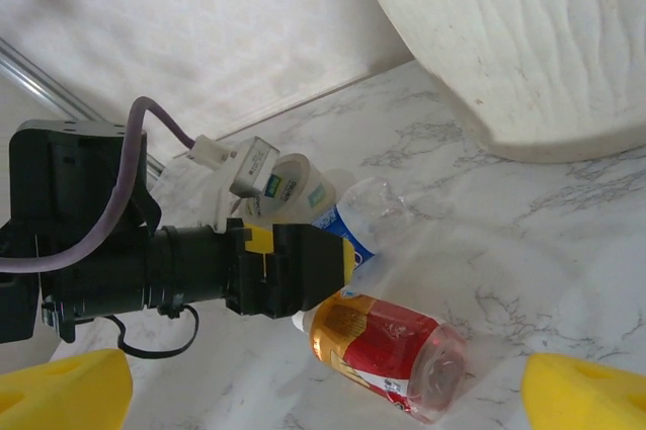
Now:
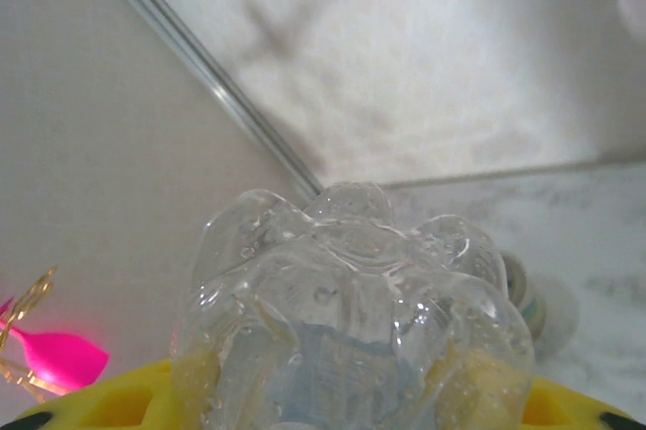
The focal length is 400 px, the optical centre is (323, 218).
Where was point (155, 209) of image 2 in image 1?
out of view
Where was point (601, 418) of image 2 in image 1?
on the gripper
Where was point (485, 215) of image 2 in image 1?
[292, 138]
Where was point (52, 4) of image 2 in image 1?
out of view
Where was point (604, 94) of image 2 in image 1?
[353, 9]
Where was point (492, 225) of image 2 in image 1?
[297, 144]
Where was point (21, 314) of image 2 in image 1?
out of view
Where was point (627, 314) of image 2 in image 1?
[387, 175]
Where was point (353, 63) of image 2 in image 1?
[139, 10]
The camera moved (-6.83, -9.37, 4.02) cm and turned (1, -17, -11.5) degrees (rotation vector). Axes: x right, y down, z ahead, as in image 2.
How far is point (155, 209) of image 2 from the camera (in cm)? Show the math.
Match in image 1: out of view, so can't triangulate
Depth by eye ≈ 74.2 cm
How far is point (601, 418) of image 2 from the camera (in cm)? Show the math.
Match in image 1: it moves with the camera, so can't triangulate
Depth by eye ≈ 6.2 cm
